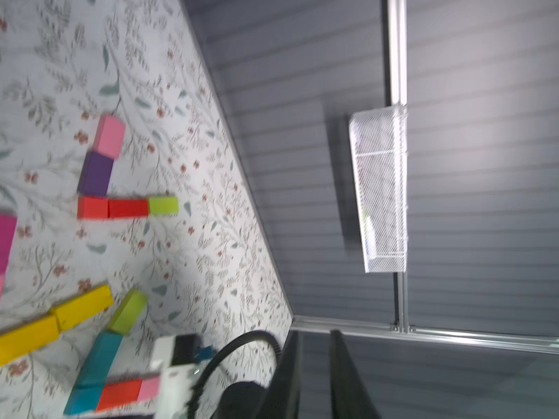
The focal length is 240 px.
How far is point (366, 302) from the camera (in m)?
0.90
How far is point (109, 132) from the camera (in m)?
0.36
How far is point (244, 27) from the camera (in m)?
0.56
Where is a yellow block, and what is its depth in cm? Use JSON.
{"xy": [80, 309], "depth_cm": 31.3}
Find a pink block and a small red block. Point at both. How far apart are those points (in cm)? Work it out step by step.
Pink block: pixel (110, 133), depth ≈ 35.9 cm
Small red block: pixel (124, 208), depth ≈ 37.2 cm
Difference in the image plane ≈ 10.9 cm
Depth difference = 37.2 - 35.9 = 1.3 cm
Total distance = sqrt(difference in the image plane^2 + depth difference^2) = sqrt(10.9^2 + 1.3^2) = 11.0 cm
